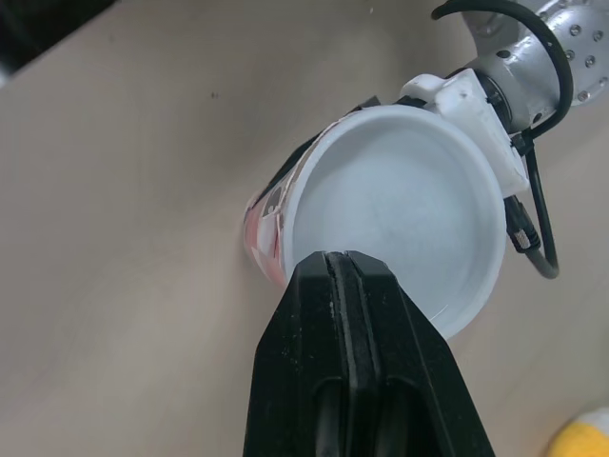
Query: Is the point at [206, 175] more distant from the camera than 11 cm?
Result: Yes.
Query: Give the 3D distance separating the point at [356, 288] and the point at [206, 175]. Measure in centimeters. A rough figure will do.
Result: 18 cm
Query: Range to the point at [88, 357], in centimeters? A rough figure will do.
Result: That's 22 cm.
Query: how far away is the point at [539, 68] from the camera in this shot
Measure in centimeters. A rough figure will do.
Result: Looks like 18 cm.
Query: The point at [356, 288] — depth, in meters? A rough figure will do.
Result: Around 0.07 m.
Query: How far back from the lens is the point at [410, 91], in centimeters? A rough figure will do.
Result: 20 cm.
